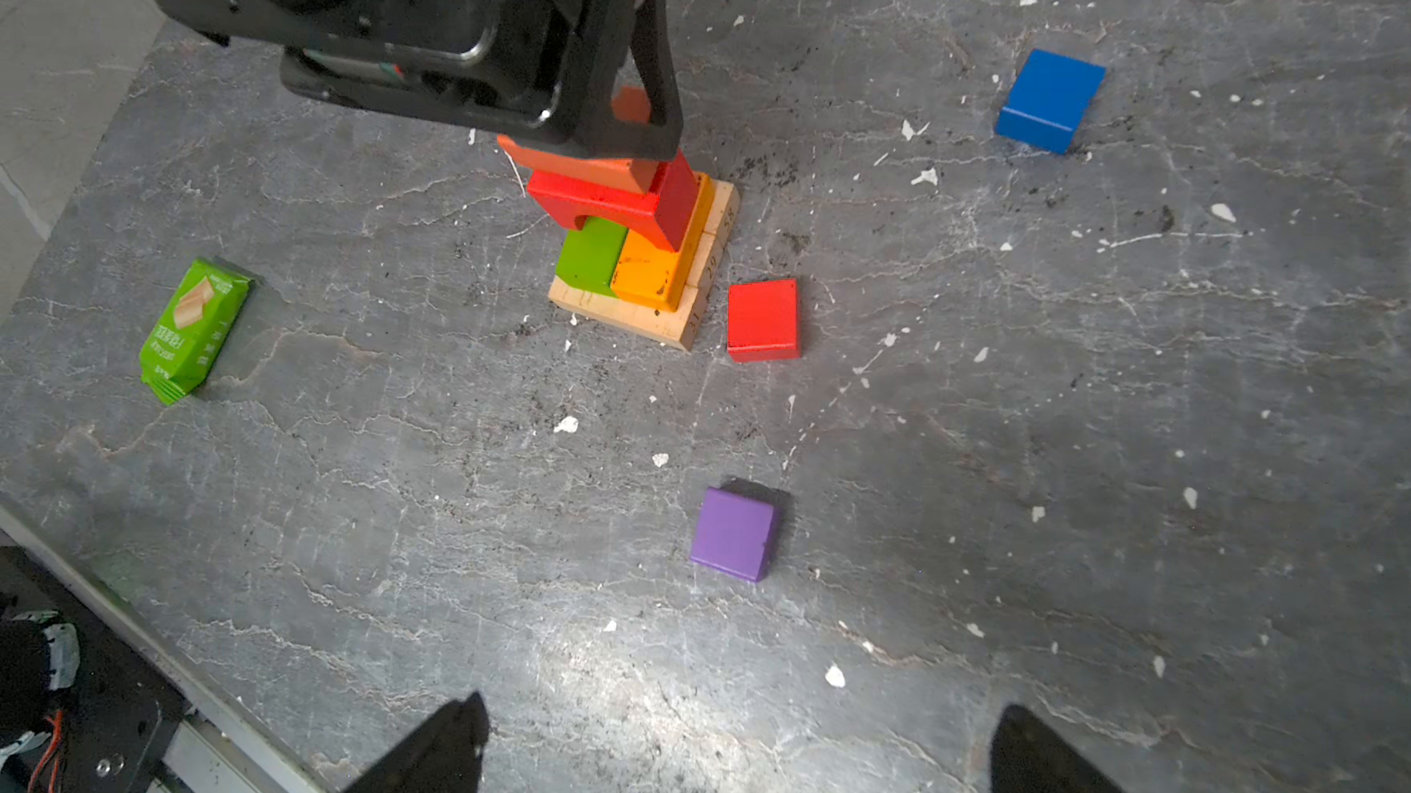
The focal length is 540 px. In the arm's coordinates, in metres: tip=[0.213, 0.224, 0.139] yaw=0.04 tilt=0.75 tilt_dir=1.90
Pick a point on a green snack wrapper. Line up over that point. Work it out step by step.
Green snack wrapper: pixel (189, 334)
Going straight down, the gripper lands at: (813, 636)
Error right in the picture: about -0.364 m
Error up in the picture: about 0.154 m
Picture right, in the arm's axes = (cos(yaw), sin(yaw)) = (cos(0.04), sin(0.04)) = (0.999, 0.040)
Picture up, in the arm's axes = (-sin(yaw), cos(yaw)) = (-0.040, 0.999)
Move = error right * picture right + error up * picture up = -0.364 * (0.999, 0.040) + 0.154 * (-0.040, 0.999) = (-0.370, 0.139) m
Target = tip + move = (0.213, 0.224) + (-0.370, 0.139) = (-0.157, 0.363) m
Length of the move = sqrt((-0.370)^2 + 0.139^2) = 0.395 m
Lined up before the move (within 0.02 m)? 0.395 >= 0.02, so no
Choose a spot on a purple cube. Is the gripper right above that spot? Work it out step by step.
Purple cube: pixel (734, 528)
Going straight down, the gripper lands at: (813, 636)
Error right in the picture: about -0.028 m
Error up in the picture: about 0.039 m
Picture right, in the arm's axes = (cos(yaw), sin(yaw)) = (cos(0.04), sin(0.04)) = (0.999, 0.040)
Picture up, in the arm's axes = (-sin(yaw), cos(yaw)) = (-0.040, 0.999)
Move = error right * picture right + error up * picture up = -0.028 * (0.999, 0.040) + 0.039 * (-0.040, 0.999) = (-0.030, 0.038) m
Target = tip + move = (0.213, 0.224) + (-0.030, 0.038) = (0.183, 0.262) m
Length of the move = sqrt((-0.030)^2 + 0.038^2) = 0.048 m
Lined up (within 0.02 m)? 0.048 >= 0.02, so no
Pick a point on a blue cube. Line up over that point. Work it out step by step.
Blue cube: pixel (1054, 87)
Going straight down, the gripper lands at: (813, 636)
Error right in the picture: about 0.108 m
Error up in the picture: about 0.202 m
Picture right, in the arm's axes = (cos(yaw), sin(yaw)) = (cos(0.04), sin(0.04)) = (0.999, 0.040)
Picture up, in the arm's axes = (-sin(yaw), cos(yaw)) = (-0.040, 0.999)
Move = error right * picture right + error up * picture up = 0.108 * (0.999, 0.040) + 0.202 * (-0.040, 0.999) = (0.100, 0.206) m
Target = tip + move = (0.213, 0.224) + (0.100, 0.206) = (0.313, 0.430) m
Length of the move = sqrt(0.100^2 + 0.206^2) = 0.229 m
Lined up before the move (within 0.02 m)? 0.229 >= 0.02, so no
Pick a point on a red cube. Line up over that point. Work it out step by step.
Red cube: pixel (761, 304)
Going straight down, the gripper lands at: (813, 636)
Error right in the picture: about -0.015 m
Error up in the picture: about 0.128 m
Picture right, in the arm's axes = (cos(yaw), sin(yaw)) = (cos(0.04), sin(0.04)) = (0.999, 0.040)
Picture up, in the arm's axes = (-sin(yaw), cos(yaw)) = (-0.040, 0.999)
Move = error right * picture right + error up * picture up = -0.015 * (0.999, 0.040) + 0.128 * (-0.040, 0.999) = (-0.020, 0.127) m
Target = tip + move = (0.213, 0.224) + (-0.020, 0.127) = (0.193, 0.351) m
Length of the move = sqrt((-0.020)^2 + 0.127^2) = 0.129 m
Lined up before the move (within 0.02 m)? 0.129 >= 0.02, so no
